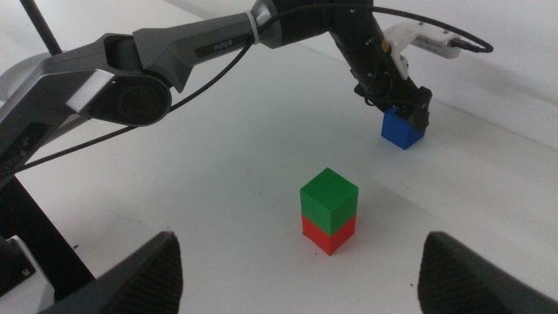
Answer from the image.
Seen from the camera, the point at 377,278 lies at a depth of 48.4 cm.
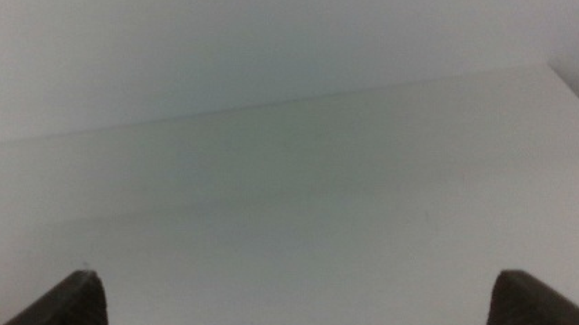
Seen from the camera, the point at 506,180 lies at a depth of 46.4 cm.
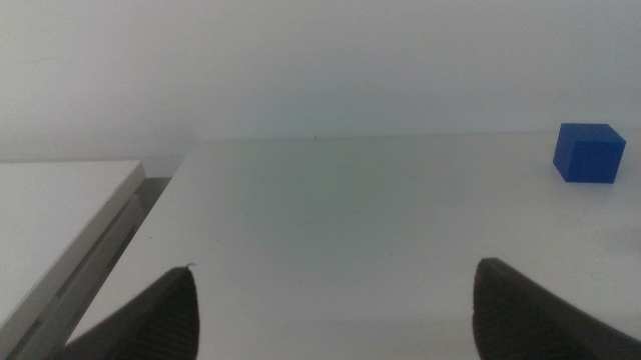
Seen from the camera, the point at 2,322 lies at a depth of 35.8 cm.
